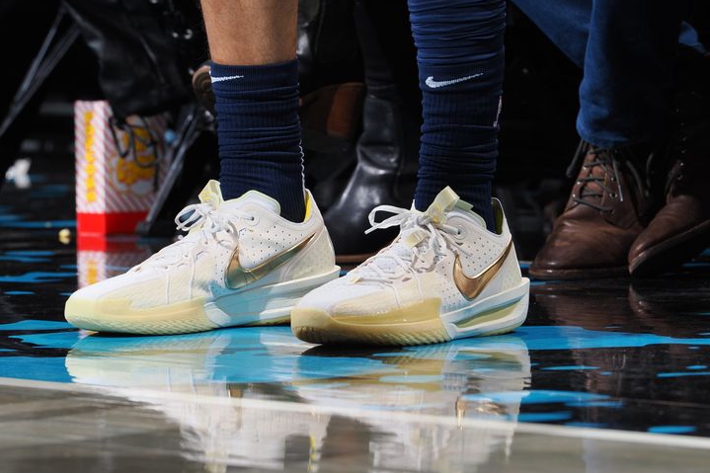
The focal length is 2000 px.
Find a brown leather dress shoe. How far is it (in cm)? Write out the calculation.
Pixel: (595, 219)
Opposite edges: (567, 278), (629, 150)
Apparent span = √((629 − 567)² + (278 − 150)²) = 142 px
Real span ≈ 17.7 cm
Depth = focal length × real span / apparent span = 2000 × 17.7 / 142 = 249.3 cm
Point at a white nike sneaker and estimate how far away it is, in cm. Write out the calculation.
Pixel: (215, 272)
Opposite edges: (67, 319), (328, 234)
Apparent span = √((328 − 67)² + (319 − 234)²) = 274 px
Real span ≈ 27.0 cm
Depth = focal length × real span / apparent span = 2000 × 27.0 / 274 = 197.1 cm
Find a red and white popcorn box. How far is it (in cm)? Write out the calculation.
Pixel: (116, 168)
Opposite edges: (109, 104), (111, 233)
Apparent span = √((111 − 109)² + (233 − 104)²) = 129 px
Real span ≈ 21.1 cm
Depth = focal length × real span / apparent span = 2000 × 21.1 / 129 = 327.1 cm
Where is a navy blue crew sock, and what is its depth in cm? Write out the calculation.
Pixel: (260, 133)
Opposite edges: (248, 66), (285, 218)
Apparent span = √((285 − 248)² + (218 − 66)²) = 156 px
Real span ≈ 15.6 cm
Depth = focal length × real span / apparent span = 2000 × 15.6 / 156 = 200.0 cm
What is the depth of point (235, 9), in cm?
197.0
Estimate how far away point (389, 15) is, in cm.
267.9
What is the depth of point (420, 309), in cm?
187.3
